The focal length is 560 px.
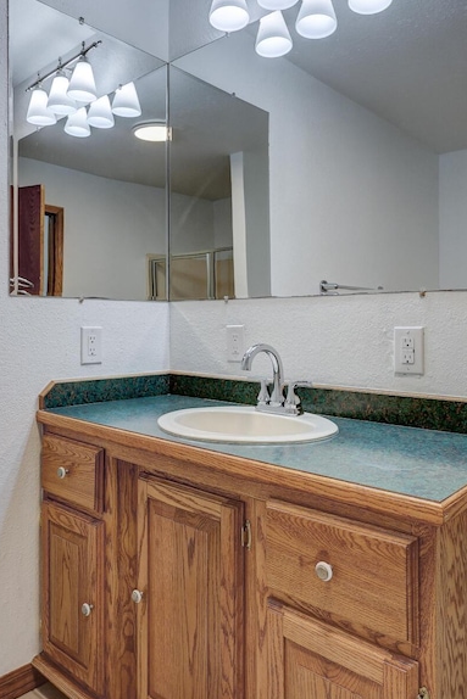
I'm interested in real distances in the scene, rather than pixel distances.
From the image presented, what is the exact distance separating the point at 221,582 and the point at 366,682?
360mm

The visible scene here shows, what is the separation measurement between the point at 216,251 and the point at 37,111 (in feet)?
2.32

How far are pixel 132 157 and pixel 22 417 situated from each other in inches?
38.4

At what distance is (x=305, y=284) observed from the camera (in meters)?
1.65

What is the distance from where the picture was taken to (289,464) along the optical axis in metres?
1.04

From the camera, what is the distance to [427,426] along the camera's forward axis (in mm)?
1374

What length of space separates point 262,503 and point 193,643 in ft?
1.36

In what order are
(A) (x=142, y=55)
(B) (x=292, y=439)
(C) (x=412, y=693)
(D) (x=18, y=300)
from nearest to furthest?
(C) (x=412, y=693)
(B) (x=292, y=439)
(D) (x=18, y=300)
(A) (x=142, y=55)

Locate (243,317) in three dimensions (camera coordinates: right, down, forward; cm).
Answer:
(3, -11, 182)

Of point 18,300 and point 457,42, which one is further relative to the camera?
point 18,300

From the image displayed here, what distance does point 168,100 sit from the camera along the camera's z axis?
205cm

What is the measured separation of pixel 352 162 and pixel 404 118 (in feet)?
0.57

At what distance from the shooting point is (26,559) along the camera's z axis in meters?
1.70

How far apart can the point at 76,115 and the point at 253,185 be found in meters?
0.62

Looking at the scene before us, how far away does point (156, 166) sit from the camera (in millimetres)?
2039

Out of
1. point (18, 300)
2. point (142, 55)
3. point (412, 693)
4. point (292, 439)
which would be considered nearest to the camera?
point (412, 693)

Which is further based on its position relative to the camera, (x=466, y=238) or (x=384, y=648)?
(x=466, y=238)

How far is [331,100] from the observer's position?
1.58 m

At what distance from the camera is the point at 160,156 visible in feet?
6.71

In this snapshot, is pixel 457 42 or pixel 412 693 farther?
pixel 457 42

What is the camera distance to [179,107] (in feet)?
6.64

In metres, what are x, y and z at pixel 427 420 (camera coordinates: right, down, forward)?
(0.48, 0.17, 1.37)

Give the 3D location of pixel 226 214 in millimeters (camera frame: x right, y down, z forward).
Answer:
(-25, -469, 1913)
